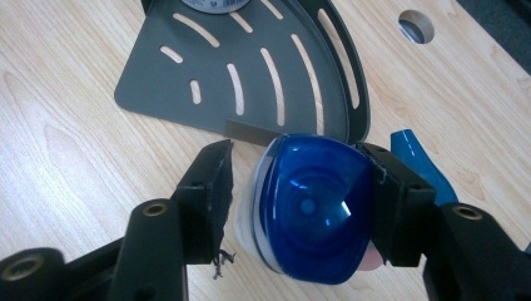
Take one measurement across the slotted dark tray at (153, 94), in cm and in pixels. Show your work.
Real span ≈ 22.0 cm
Opposite edges: (123, 72), (362, 72)
Apparent span = 362 - 123 = 239 px
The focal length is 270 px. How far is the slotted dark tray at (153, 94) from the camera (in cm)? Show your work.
Depth = focal length * real span / apparent span = 270 * 22.0 / 239 = 24.9 cm
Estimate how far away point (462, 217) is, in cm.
6.6
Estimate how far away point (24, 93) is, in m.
0.226
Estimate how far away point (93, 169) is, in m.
0.220
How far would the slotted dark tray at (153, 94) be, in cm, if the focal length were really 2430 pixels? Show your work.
Depth = focal length * real span / apparent span = 2430 * 22.0 / 239 = 223.7 cm
